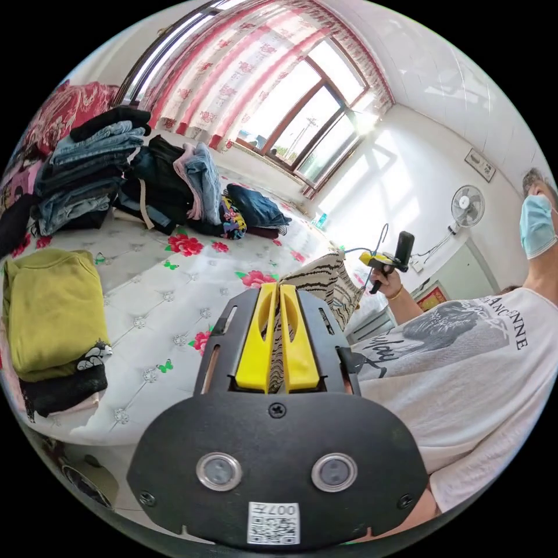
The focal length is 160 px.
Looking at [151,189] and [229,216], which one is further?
[229,216]

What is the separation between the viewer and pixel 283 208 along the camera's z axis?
191.4 cm

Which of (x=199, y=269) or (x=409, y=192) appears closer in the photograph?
(x=199, y=269)

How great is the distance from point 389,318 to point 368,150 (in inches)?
92.82

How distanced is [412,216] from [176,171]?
2.335m

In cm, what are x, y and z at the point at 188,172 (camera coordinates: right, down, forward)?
(-31.2, -37.4, 42.5)

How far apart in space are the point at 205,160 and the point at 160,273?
0.411m

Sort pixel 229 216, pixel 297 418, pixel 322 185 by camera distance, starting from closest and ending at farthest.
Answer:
pixel 297 418 < pixel 229 216 < pixel 322 185

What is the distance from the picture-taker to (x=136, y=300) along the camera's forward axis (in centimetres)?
34.8

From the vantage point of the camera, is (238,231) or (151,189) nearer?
(151,189)

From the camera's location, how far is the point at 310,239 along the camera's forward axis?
1.696 m

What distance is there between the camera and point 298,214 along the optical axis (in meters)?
2.199

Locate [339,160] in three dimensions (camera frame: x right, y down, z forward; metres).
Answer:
(0.796, -1.673, 1.769)

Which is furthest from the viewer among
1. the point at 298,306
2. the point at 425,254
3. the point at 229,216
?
the point at 425,254

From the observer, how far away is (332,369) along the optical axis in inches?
2.55

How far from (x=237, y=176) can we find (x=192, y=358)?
197.5 cm

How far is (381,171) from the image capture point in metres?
1.670

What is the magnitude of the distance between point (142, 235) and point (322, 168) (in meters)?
2.693

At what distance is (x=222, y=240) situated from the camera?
2.528 ft

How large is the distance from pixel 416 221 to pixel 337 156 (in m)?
1.552

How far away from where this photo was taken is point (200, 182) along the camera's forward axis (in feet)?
1.622

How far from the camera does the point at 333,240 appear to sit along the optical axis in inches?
86.45

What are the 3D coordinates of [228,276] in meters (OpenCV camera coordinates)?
(-0.206, -0.026, 0.629)
